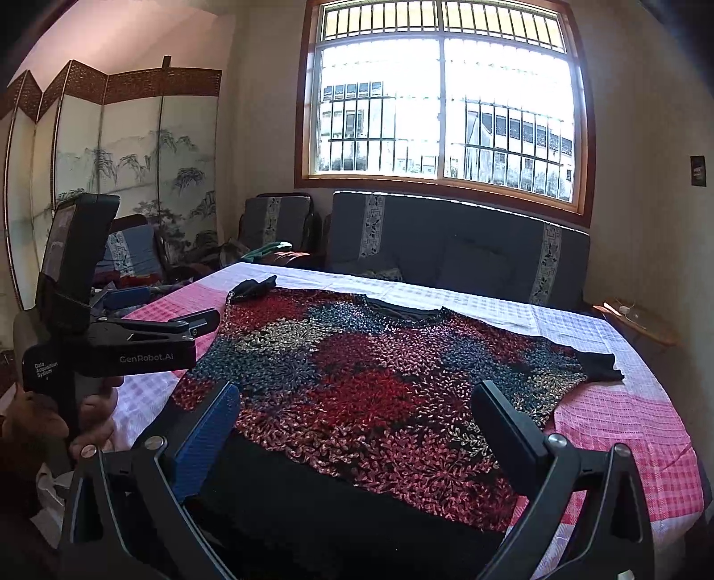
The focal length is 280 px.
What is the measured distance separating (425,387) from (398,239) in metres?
1.22

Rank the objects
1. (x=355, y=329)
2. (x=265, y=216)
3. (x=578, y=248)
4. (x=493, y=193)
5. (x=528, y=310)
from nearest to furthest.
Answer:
1. (x=355, y=329)
2. (x=528, y=310)
3. (x=578, y=248)
4. (x=493, y=193)
5. (x=265, y=216)

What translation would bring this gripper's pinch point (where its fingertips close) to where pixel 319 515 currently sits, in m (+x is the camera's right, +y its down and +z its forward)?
(-0.035, 0.163, 0.072)

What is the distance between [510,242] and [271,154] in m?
1.74

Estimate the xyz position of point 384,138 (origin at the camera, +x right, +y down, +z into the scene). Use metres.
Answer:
(0.212, -1.171, 1.703)

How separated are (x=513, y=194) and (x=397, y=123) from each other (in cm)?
93.5

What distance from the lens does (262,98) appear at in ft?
5.34

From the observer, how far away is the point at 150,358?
0.12 metres

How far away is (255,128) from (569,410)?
2.40 m

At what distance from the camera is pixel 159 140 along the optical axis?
1346 mm

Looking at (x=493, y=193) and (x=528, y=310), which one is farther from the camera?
(x=493, y=193)

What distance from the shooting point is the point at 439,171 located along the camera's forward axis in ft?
5.15

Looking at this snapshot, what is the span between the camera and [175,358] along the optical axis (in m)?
0.14

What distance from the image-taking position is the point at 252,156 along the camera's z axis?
6.069ft

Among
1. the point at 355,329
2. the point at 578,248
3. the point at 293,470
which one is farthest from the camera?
the point at 578,248

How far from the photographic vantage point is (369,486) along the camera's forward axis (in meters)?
0.23

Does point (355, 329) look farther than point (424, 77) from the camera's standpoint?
No

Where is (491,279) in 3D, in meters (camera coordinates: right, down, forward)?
(0.687, -0.122, 1.268)

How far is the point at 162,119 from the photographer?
1.28 metres

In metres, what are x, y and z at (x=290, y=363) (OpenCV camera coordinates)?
(-0.103, 0.097, 0.423)

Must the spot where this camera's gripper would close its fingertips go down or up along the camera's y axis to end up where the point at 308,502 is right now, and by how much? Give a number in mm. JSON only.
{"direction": "down", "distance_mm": 158}

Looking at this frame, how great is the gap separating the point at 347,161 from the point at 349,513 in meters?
2.08

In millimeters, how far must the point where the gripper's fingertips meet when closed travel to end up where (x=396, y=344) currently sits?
377

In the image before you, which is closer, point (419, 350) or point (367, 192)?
point (419, 350)

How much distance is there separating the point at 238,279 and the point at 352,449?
66.0cm

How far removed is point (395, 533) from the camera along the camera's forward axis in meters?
0.18

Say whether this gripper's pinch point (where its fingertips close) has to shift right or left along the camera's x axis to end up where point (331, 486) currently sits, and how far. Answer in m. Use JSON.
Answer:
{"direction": "left", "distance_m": 0.025}
